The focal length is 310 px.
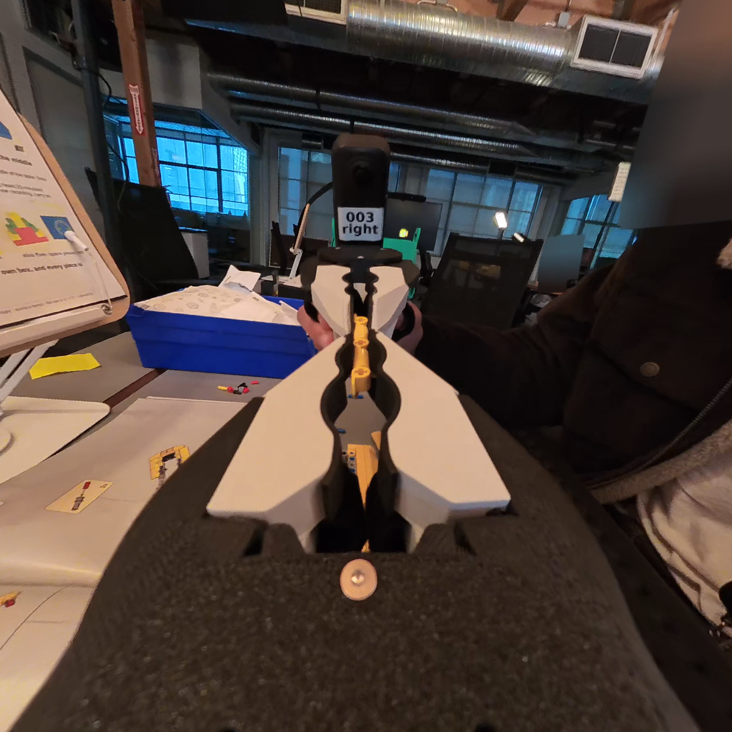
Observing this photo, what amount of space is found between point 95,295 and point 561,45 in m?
4.191

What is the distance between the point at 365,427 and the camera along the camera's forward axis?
0.427 m

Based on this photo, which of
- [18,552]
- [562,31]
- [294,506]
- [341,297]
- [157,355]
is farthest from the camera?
[562,31]

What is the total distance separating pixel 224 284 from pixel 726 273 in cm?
72.9

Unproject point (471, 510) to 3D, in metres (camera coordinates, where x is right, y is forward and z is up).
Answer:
(0.022, 0.064, -0.030)

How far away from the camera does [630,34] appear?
2.612 metres

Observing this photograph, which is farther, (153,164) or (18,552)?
(153,164)

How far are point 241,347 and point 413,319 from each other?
12.36 inches

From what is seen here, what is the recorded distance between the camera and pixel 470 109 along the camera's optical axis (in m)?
4.399

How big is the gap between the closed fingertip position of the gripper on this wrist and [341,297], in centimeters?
3.6

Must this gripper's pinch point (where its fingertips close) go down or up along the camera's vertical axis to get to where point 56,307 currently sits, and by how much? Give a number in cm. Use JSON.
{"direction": "up", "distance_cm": 4.2}

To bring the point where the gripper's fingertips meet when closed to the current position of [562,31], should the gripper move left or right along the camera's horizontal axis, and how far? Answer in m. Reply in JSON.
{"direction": "right", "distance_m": 1.735}

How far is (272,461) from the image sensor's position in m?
0.074

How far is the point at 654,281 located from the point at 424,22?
12.258 ft

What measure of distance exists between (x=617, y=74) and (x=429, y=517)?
4.328 metres

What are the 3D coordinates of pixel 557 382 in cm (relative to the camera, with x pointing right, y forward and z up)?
(23.2, 37.1, -2.1)

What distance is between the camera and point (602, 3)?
9.723ft

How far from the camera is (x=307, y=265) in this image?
23.5cm

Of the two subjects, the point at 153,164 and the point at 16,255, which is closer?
the point at 16,255

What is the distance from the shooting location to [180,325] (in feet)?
1.576

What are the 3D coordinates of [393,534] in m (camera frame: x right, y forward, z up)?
(0.020, 0.217, -0.119)

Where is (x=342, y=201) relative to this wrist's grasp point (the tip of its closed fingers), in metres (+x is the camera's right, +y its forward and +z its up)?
(-0.019, 0.100, 0.121)

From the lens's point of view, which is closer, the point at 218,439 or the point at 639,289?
the point at 218,439

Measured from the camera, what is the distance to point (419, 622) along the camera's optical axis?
45mm

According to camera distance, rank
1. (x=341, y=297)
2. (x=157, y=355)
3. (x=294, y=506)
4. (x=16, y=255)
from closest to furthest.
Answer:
(x=294, y=506) < (x=341, y=297) < (x=16, y=255) < (x=157, y=355)

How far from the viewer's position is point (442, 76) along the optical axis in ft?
12.956

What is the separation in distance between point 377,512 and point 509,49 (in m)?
4.087
